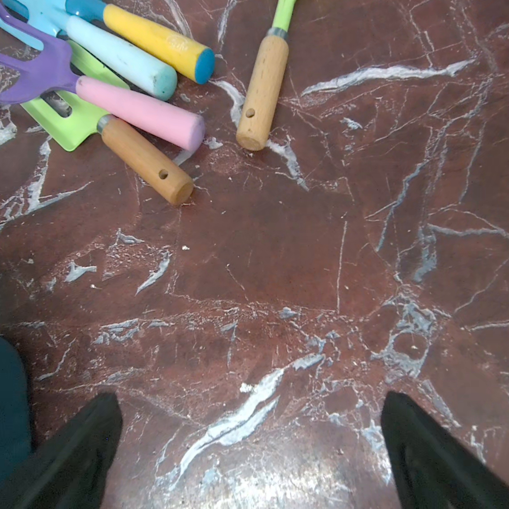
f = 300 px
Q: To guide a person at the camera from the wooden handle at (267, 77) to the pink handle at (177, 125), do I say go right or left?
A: left
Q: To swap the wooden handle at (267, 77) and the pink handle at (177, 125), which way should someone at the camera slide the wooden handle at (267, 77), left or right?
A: left
